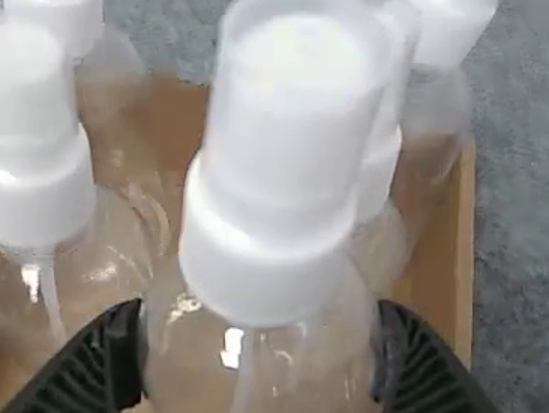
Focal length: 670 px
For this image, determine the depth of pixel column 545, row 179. Approximately 11.4 inches.
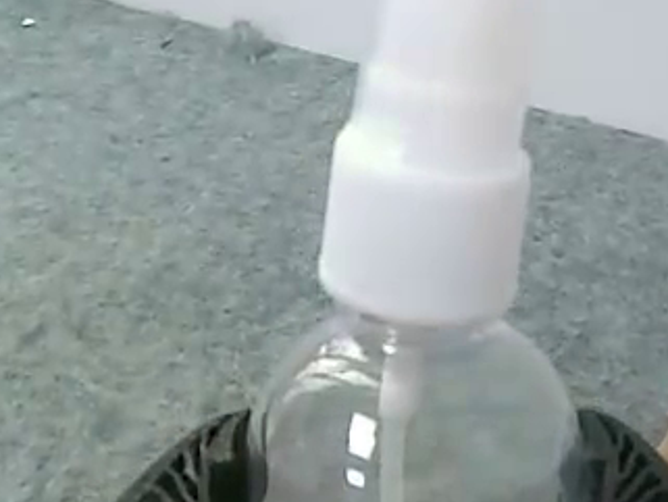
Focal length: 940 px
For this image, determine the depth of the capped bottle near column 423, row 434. Approximately 4.3 inches.
